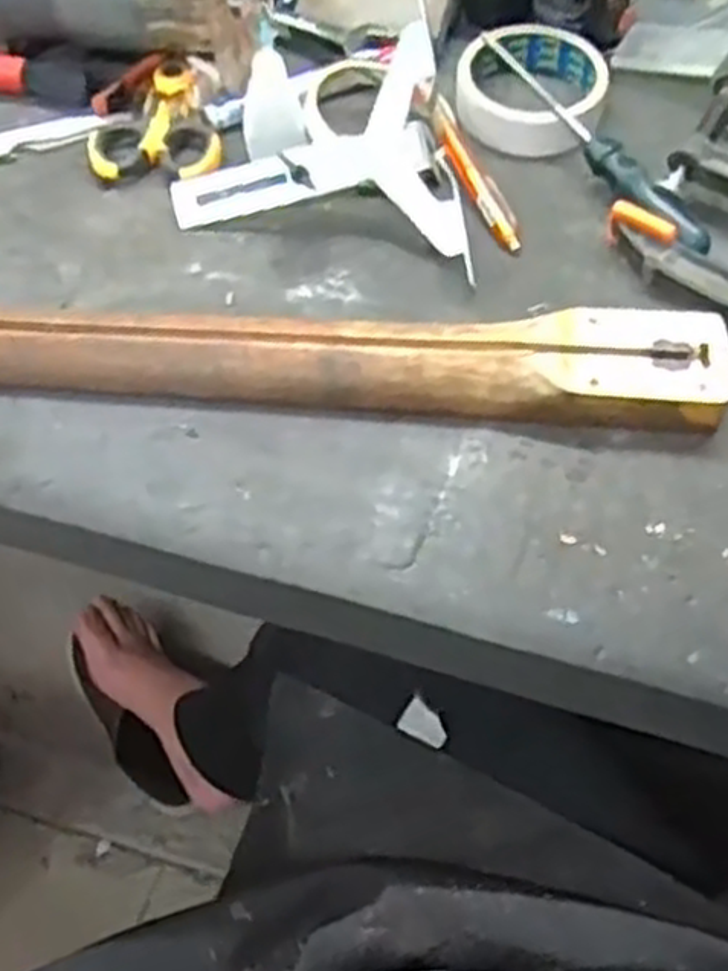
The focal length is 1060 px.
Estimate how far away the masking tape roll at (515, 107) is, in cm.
63.9
